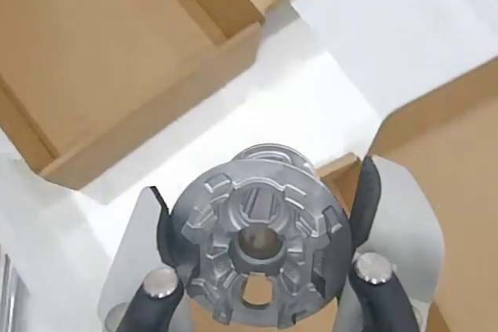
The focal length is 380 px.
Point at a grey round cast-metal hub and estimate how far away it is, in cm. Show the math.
Location: (262, 237)
Edges: (217, 167), (303, 318)
Size in the image = sqrt((303 - 217)^2 + (318 - 167)^2) = 174 px
Actual size: about 5.5 cm
Depth = focal length * actual size / size in the image = 380 * 5.5 / 174 = 12.0 cm
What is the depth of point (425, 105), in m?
0.259
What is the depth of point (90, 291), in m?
0.322
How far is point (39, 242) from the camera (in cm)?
32.4
